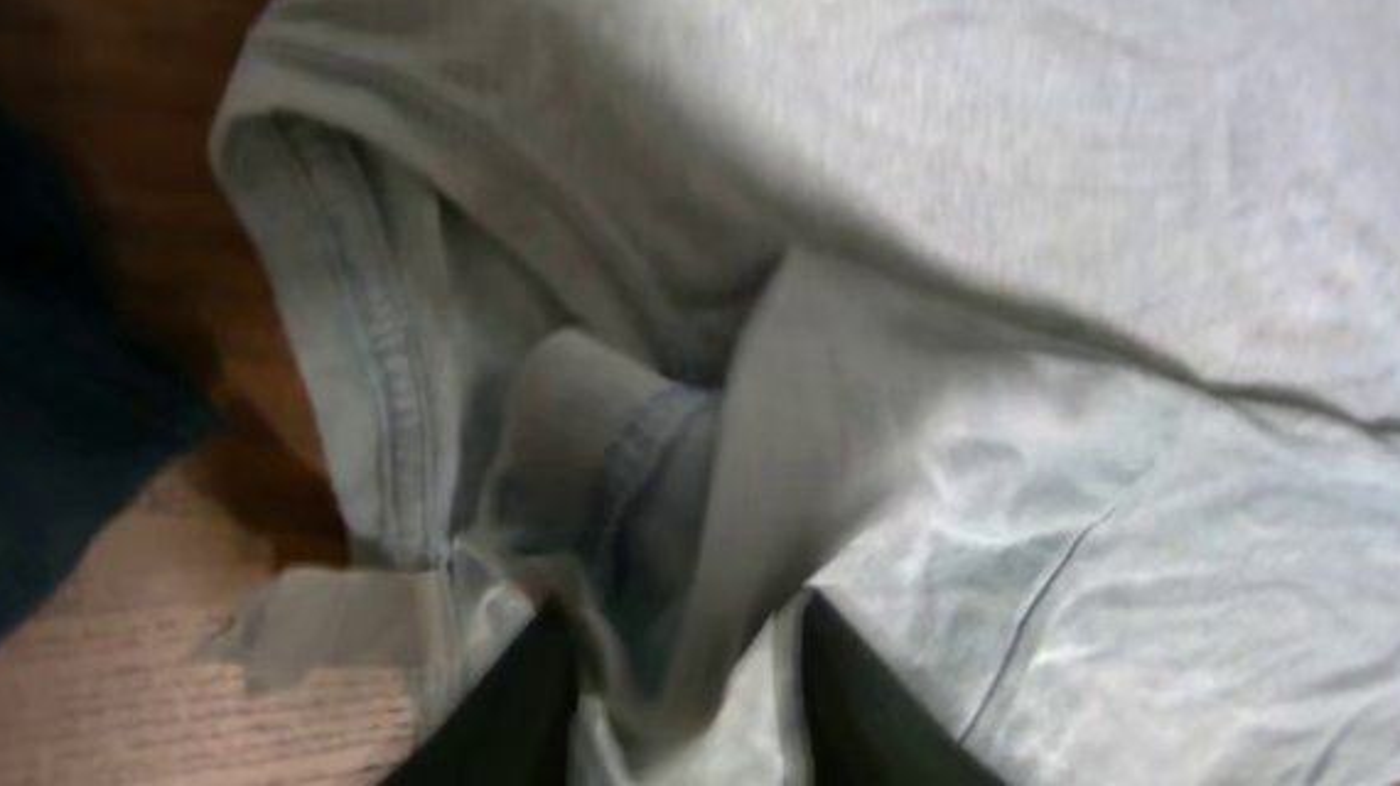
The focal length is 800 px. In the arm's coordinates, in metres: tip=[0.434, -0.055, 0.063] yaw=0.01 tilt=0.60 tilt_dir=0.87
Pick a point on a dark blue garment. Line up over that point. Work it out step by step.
Dark blue garment: pixel (47, 413)
Spot straight below the gripper: (546, 512)
Error right in the picture: about -0.076 m
Error up in the picture: about 0.023 m
Picture right, in the arm's axes = (cos(yaw), sin(yaw)) = (cos(0.01), sin(0.01)) = (1.000, 0.010)
Picture up, in the arm's axes = (-sin(yaw), cos(yaw)) = (-0.010, 1.000)
Move = error right * picture right + error up * picture up = -0.076 * (1.000, 0.010) + 0.023 * (-0.010, 1.000) = (-0.076, 0.022) m
New position = tip + move = (0.434, -0.055) + (-0.076, 0.022) = (0.358, -0.033) m
Distance to move = sqrt((-0.076)^2 + 0.022^2) = 0.079 m
Lined up before moving (within 0.02 m)? 0.079 >= 0.02, so no
